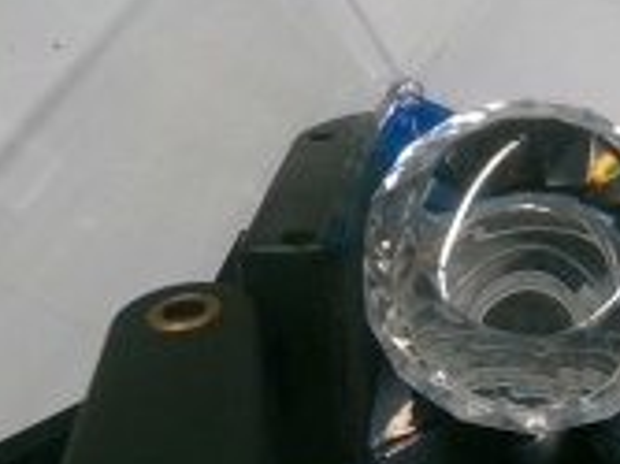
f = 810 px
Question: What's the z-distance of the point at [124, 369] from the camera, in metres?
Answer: The distance from the camera to the point at [124, 369] is 0.074 metres.

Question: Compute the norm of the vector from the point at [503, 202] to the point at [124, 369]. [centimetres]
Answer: Measured point to point, the point at [503, 202] and the point at [124, 369] are 4.9 centimetres apart.

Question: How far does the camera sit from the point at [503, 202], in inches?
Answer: The distance between the lens and the point at [503, 202] is 3.9 inches.

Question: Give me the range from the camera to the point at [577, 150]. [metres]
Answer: The distance from the camera to the point at [577, 150] is 0.096 metres.

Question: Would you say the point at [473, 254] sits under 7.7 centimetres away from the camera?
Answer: no

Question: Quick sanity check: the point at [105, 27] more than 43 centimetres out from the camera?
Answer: no

